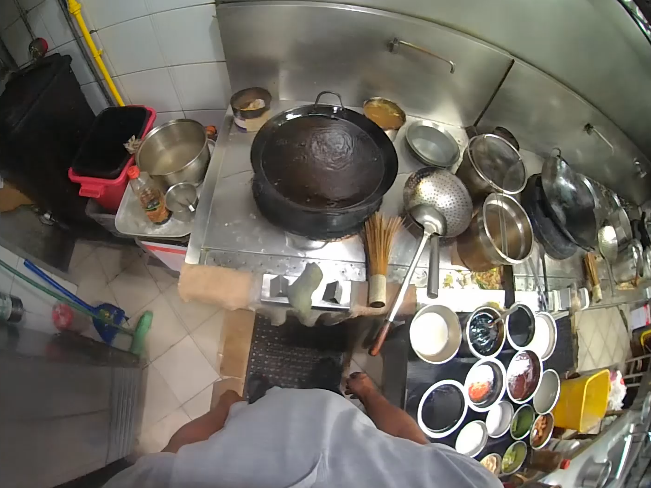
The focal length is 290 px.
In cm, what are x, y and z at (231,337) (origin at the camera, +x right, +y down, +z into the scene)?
(-49.6, 51.0, 142.6)

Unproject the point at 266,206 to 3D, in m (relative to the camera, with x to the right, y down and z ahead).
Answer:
(-0.182, -0.116, 0.873)

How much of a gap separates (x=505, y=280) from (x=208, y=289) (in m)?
1.013

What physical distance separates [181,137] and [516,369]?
1413mm

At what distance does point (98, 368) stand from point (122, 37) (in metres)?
1.444

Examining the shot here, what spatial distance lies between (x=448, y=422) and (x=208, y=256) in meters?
0.862

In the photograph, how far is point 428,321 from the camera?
766 millimetres

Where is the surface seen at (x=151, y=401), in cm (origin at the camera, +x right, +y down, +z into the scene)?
(-88.0, 84.6, 111.5)

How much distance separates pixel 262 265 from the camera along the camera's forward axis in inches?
33.56

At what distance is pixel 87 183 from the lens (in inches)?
31.62

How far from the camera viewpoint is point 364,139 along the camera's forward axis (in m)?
0.896

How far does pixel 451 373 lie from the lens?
69.7 cm

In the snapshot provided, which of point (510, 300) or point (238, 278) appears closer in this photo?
point (238, 278)

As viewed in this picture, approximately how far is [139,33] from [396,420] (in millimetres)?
1550

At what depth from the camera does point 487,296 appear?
86.7cm

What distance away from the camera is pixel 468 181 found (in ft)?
2.968

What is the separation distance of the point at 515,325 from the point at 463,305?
19.8cm

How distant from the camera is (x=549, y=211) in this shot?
965 mm

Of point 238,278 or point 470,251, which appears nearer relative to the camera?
point 238,278

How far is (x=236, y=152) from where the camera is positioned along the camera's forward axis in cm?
99.4
